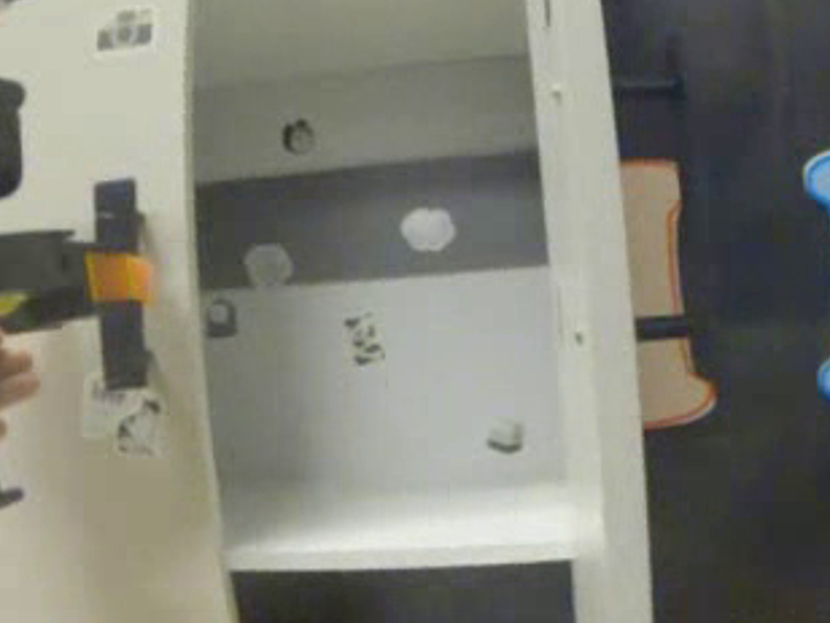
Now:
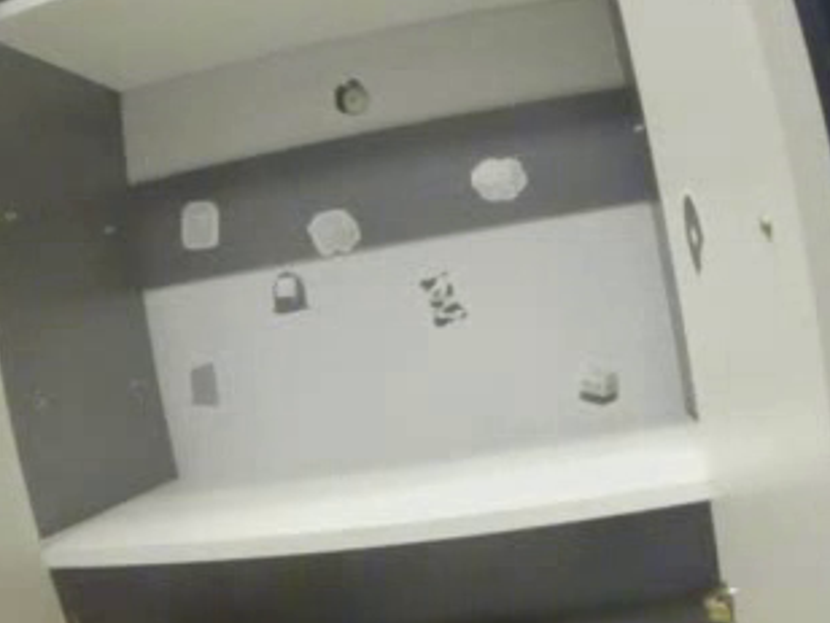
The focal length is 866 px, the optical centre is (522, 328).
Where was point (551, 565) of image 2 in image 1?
[442, 600]
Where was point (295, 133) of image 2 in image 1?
[240, 167]
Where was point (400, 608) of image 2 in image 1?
out of view
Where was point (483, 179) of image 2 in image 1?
[414, 228]
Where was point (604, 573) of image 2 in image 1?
[480, 617]
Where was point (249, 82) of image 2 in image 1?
[204, 113]
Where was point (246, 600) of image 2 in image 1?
hidden
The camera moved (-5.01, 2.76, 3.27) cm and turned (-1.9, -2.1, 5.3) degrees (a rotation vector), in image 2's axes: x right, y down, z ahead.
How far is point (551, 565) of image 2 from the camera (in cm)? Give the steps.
Same point in image 1: (442, 600)
Lens distortion: too large to triangulate
Depth by eye ≈ 82.1 cm
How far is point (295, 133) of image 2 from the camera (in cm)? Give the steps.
Same point in image 1: (240, 167)
Lens distortion: too large to triangulate
Depth by eye ≈ 80.4 cm
